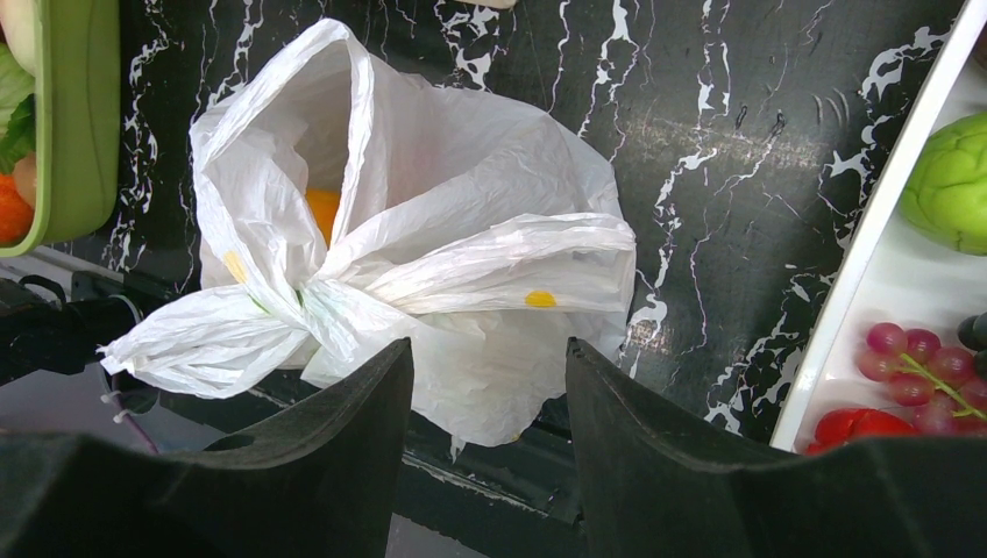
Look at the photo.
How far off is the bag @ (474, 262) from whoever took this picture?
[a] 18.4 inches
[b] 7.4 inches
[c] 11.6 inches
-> [b] 7.4 inches
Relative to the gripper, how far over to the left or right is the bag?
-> left by 0.2 inches
